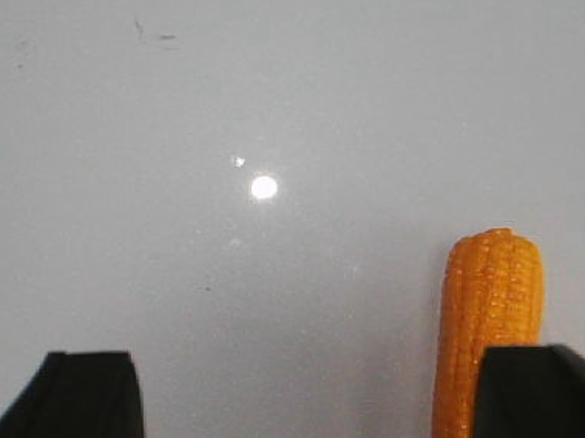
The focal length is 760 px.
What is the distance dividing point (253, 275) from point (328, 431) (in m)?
0.087

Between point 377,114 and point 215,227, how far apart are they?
0.115 metres

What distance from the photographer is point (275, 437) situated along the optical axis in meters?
0.355

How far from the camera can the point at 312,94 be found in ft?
1.471

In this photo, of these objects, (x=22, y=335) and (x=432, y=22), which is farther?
(x=432, y=22)

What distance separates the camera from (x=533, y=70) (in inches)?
17.56

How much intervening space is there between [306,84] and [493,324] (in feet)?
0.636

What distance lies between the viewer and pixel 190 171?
0.428m

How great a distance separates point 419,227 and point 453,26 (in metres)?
0.142

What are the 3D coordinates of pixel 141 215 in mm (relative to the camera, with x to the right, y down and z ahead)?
(-83, -2, 417)

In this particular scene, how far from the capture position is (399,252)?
39.5cm

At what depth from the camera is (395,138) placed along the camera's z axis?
429 millimetres

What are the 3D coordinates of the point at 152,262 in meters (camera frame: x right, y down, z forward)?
(-0.074, 0.023, 0.402)

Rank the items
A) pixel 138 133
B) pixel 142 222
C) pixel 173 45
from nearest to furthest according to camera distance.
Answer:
pixel 142 222, pixel 138 133, pixel 173 45

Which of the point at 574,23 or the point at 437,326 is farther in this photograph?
the point at 574,23

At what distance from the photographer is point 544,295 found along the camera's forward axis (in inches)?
13.58

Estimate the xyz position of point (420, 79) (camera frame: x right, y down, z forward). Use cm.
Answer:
(7.6, -8.3, 44.9)

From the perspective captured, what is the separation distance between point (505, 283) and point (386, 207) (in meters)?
0.092

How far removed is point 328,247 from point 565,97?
0.165 meters

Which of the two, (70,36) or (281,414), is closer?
(281,414)

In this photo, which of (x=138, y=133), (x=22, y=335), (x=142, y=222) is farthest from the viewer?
(x=138, y=133)

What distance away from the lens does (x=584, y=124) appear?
425mm

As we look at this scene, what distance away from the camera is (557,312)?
1.229 feet
